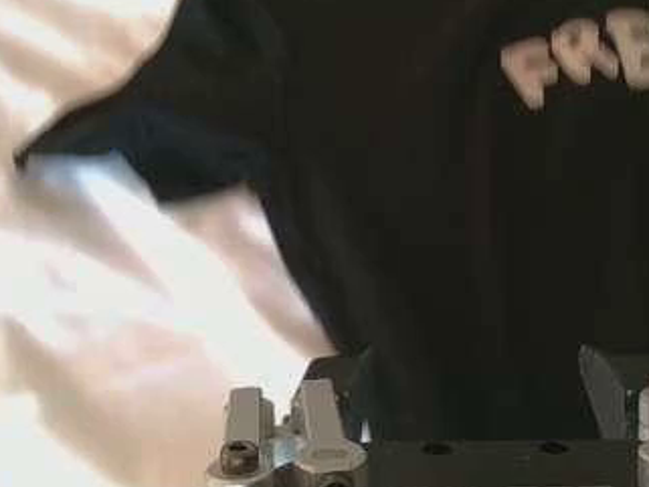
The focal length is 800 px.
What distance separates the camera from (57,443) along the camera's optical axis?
16.05 inches

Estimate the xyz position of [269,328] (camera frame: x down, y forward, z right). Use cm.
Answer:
(4.3, 41.7, -2.6)

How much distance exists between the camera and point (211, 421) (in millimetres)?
396

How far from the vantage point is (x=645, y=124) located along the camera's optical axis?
426mm

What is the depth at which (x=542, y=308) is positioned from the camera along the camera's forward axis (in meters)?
0.377

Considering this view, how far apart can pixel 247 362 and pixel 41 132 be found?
204 mm

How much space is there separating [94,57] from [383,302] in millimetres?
293

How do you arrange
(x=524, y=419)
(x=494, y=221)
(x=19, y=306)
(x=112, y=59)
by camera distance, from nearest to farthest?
1. (x=524, y=419)
2. (x=494, y=221)
3. (x=19, y=306)
4. (x=112, y=59)

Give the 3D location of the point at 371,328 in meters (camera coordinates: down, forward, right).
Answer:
(0.041, 0.392, 0.023)

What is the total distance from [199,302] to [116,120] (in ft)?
0.425

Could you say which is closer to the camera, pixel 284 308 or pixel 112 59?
pixel 284 308

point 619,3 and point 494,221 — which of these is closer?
point 494,221

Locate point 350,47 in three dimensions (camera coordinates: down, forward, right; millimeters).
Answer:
(-126, 508, 17)

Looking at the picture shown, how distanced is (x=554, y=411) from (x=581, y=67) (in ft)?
0.725

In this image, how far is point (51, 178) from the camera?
0.499 m

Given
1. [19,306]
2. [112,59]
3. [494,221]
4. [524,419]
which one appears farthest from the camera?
[112,59]

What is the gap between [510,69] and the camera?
47.6 centimetres

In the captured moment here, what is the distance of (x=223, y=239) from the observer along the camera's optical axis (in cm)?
45.2

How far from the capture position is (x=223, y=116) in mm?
478

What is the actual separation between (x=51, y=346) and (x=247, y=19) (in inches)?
9.49

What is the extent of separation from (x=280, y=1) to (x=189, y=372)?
0.870ft

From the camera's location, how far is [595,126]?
1.420ft

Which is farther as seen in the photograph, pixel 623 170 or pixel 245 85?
pixel 245 85
